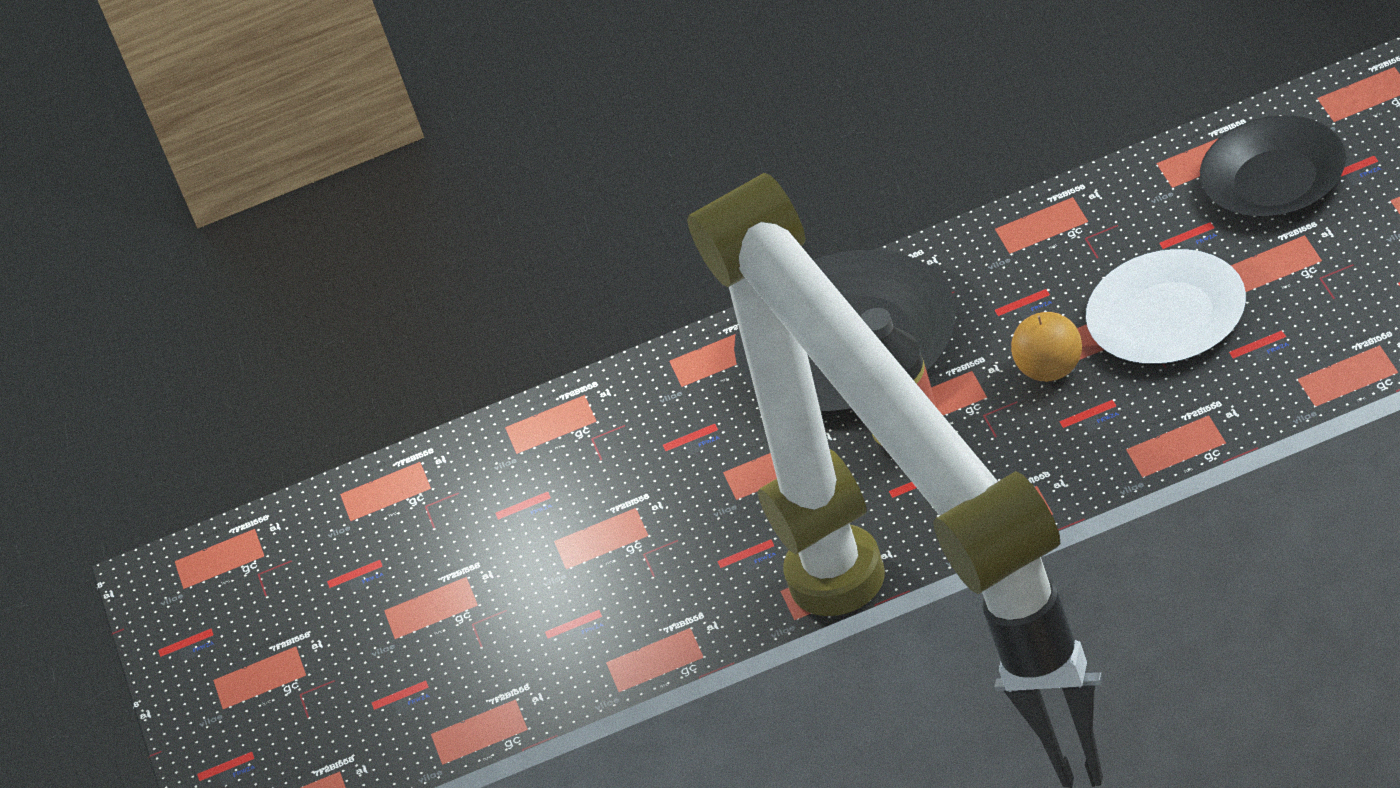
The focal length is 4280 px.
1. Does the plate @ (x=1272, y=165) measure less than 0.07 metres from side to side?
No.
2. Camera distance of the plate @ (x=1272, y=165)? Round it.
Estimated at 4.2 metres.
